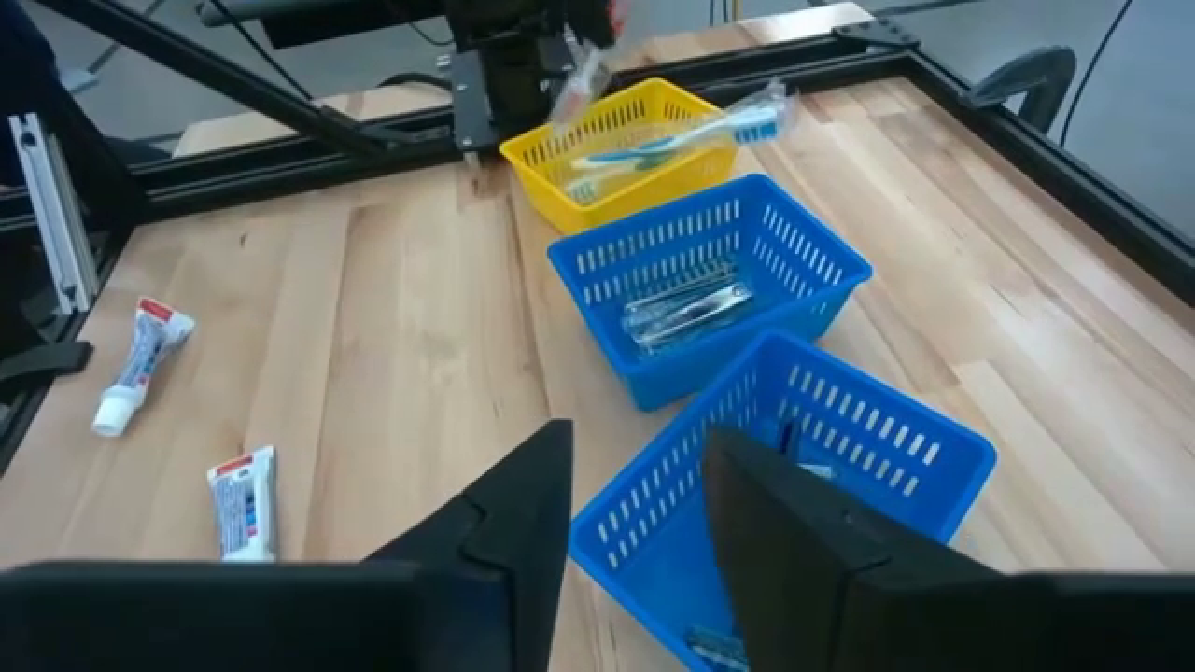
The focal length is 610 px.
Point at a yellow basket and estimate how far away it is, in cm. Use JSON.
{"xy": [600, 131], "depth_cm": 48.2}
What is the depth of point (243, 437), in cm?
36.1
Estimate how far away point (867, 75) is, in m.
0.565
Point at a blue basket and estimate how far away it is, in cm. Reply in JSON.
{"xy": [740, 223], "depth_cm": 40.1}
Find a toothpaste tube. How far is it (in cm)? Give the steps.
Position in the image: (163, 327)
Edges: (105, 435), (169, 308)
Span in pixels = sqrt((169 - 105)**2 + (435 - 308)**2) = 142 px
Real span ~ 9.6 cm
Distance from the camera = focal length * real span / span in pixels = 610 * 9.6 / 142 = 41.2 cm
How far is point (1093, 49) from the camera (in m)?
2.221
